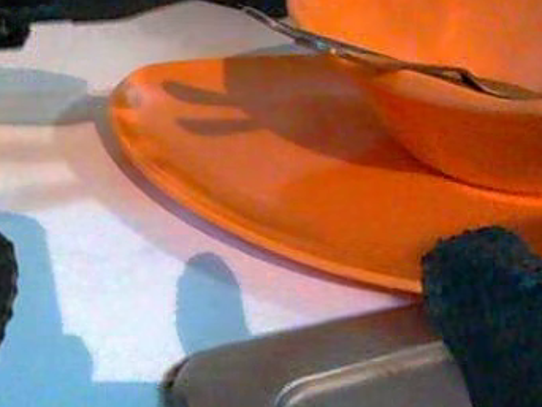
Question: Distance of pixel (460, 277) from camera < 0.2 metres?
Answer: Yes

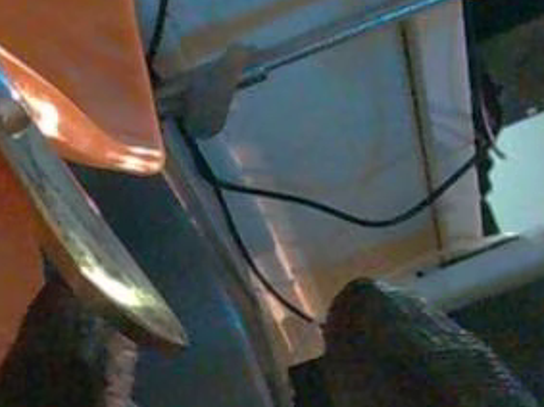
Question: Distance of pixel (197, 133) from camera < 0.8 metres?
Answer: Yes

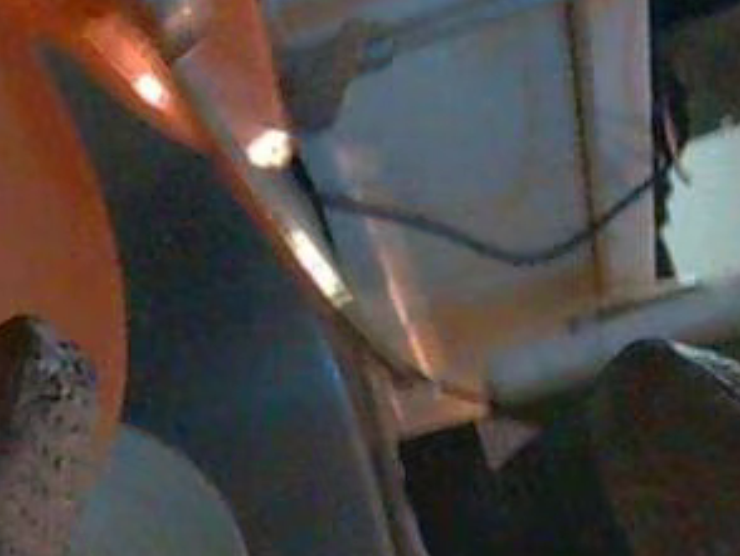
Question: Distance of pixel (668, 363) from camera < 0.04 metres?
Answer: No

